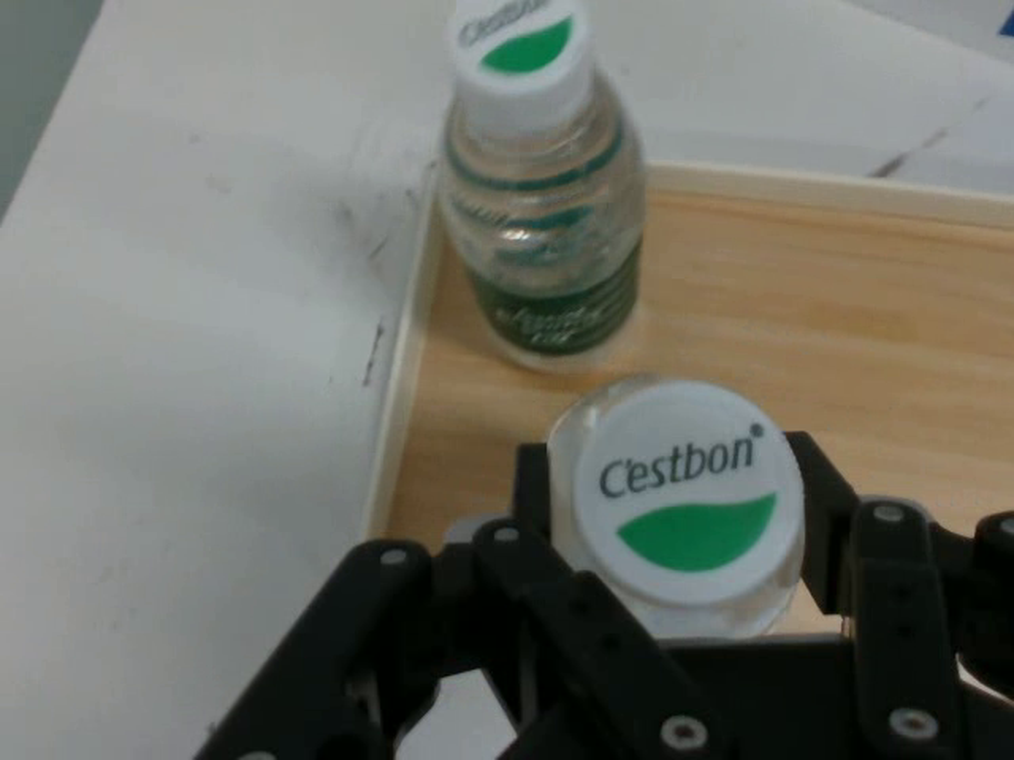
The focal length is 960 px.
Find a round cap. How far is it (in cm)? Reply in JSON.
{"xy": [686, 490], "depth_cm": 16.8}
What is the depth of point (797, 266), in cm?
38.8
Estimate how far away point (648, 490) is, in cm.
16.8
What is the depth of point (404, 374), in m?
0.385
